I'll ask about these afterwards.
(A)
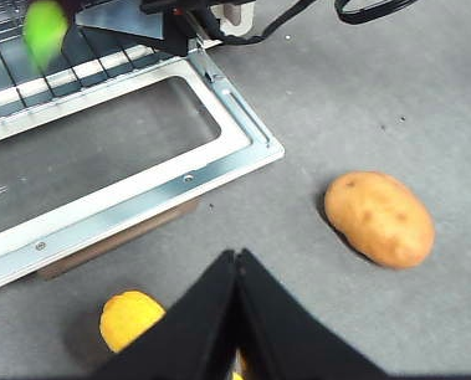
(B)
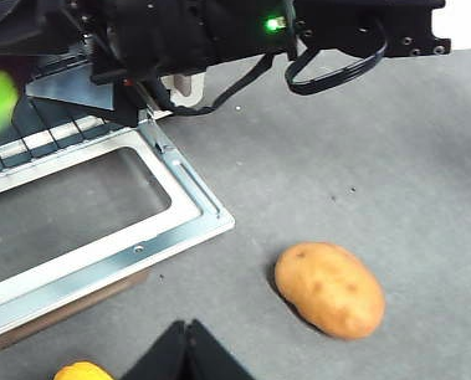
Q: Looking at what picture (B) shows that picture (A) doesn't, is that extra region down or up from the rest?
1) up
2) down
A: 1)
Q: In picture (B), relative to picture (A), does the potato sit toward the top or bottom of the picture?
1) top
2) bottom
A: 2)
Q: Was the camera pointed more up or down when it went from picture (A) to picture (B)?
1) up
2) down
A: 1)
